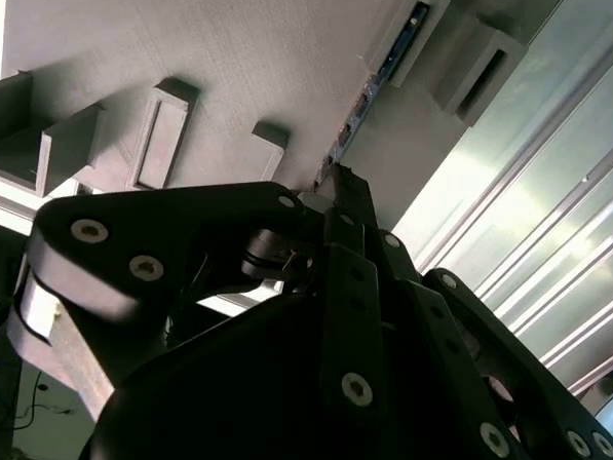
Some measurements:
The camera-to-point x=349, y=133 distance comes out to 6.9 in.
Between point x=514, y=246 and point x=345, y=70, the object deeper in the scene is point x=514, y=246.
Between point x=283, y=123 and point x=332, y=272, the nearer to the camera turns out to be point x=332, y=272.
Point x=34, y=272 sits 2.9 in from the camera.
